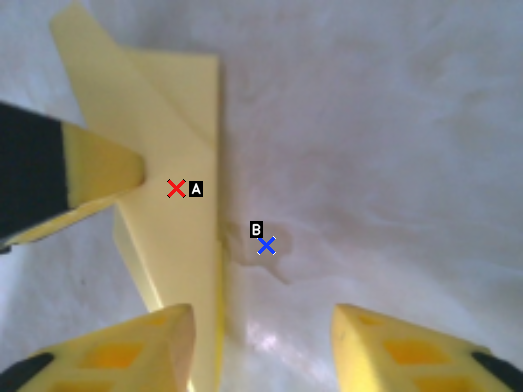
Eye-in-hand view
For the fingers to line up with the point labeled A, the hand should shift 0.044 meters left.
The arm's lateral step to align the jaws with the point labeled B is 0.002 meters right.
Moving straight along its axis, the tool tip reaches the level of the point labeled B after 0.068 meters.
